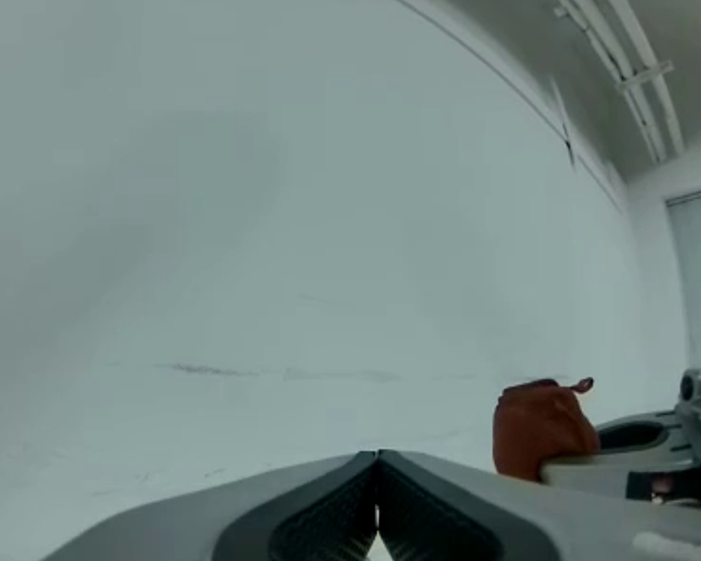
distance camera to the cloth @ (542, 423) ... 0.153 meters
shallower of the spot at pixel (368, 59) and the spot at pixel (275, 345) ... the spot at pixel (275, 345)
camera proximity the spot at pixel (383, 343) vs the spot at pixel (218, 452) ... the spot at pixel (218, 452)
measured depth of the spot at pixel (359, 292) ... 0.464 meters
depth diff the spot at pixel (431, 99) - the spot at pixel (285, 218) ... 0.248 meters
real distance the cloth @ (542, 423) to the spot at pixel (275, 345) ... 0.332 meters
